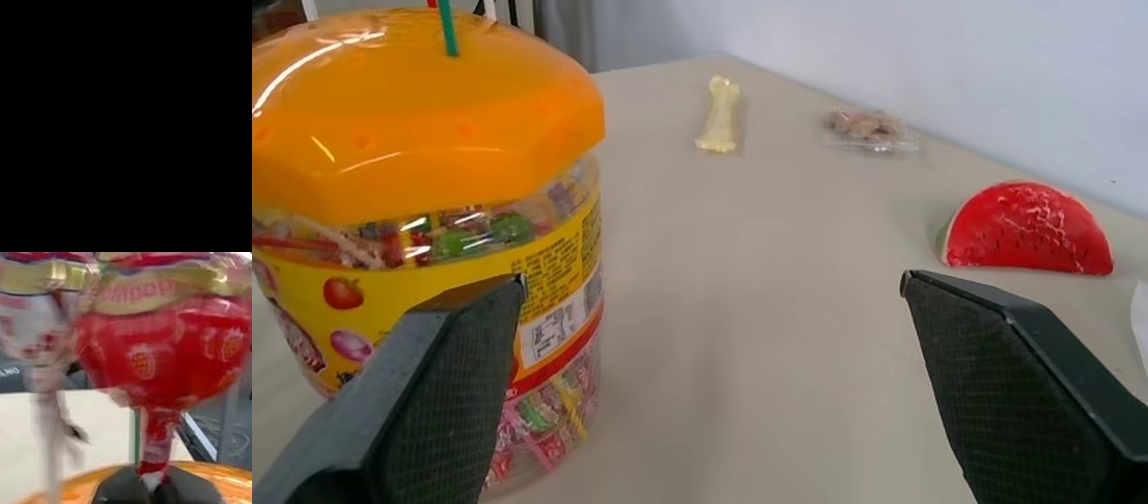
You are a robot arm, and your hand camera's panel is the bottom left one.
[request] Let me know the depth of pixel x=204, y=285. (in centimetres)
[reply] About 9.3cm.
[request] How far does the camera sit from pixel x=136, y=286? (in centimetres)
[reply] About 9.5cm.
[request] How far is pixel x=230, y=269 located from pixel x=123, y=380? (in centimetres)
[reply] About 2.8cm.
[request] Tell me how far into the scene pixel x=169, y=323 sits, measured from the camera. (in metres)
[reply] About 0.090m.
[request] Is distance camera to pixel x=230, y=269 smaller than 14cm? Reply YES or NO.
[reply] YES.
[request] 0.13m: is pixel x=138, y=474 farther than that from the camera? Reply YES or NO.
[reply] NO.
